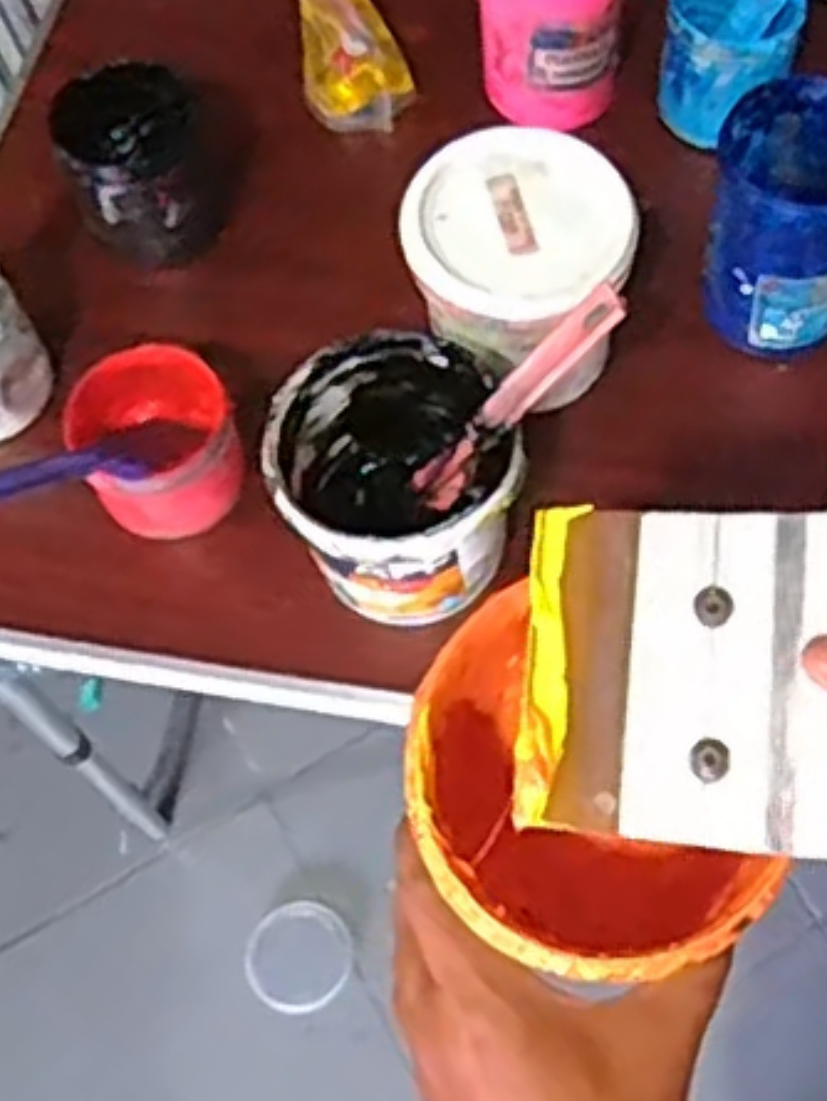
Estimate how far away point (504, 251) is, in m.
0.758
